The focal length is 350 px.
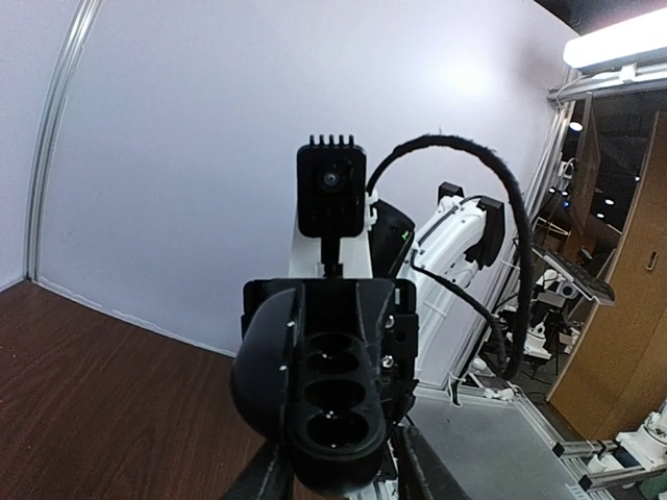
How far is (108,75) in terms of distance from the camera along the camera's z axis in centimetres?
53.0

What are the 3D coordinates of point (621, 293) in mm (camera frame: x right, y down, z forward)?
(2223, 261, 2180)

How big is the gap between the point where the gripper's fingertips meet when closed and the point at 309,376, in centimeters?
2.3

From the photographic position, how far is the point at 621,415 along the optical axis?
1.83 m

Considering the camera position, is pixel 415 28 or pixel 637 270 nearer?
pixel 415 28

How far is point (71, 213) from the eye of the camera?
0.59 meters

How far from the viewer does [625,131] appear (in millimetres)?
2584

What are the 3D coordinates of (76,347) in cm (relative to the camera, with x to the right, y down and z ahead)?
(-44.4, 14.5, 45.8)

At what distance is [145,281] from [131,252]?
66mm

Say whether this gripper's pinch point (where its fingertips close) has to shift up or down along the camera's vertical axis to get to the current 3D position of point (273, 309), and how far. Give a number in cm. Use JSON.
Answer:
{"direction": "up", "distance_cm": 3.8}

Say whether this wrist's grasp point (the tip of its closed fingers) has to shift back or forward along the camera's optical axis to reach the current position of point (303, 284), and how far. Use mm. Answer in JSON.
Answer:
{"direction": "forward", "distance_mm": 90}

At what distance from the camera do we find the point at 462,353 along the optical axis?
0.75m

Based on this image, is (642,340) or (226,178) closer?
(226,178)

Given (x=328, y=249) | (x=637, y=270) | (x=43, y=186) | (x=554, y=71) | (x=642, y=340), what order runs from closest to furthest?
(x=328, y=249), (x=43, y=186), (x=554, y=71), (x=642, y=340), (x=637, y=270)

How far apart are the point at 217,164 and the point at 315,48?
283mm

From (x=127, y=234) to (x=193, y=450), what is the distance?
446 mm

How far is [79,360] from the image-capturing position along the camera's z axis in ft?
1.43

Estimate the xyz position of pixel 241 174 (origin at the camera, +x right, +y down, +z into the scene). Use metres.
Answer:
(-0.186, -0.158, 0.614)

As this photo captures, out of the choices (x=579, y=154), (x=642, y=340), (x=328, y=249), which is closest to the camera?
(x=328, y=249)

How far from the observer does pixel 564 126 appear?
2.048 feet

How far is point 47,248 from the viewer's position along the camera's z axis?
0.60 m

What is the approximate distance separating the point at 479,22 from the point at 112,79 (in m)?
0.76

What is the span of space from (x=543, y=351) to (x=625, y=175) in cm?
320.6

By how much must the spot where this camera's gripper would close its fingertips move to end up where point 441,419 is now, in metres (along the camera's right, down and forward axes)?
(0.200, 0.271, 0.554)

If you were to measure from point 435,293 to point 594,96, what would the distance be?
507mm

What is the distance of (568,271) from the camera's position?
0.60 meters

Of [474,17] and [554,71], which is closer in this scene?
[474,17]
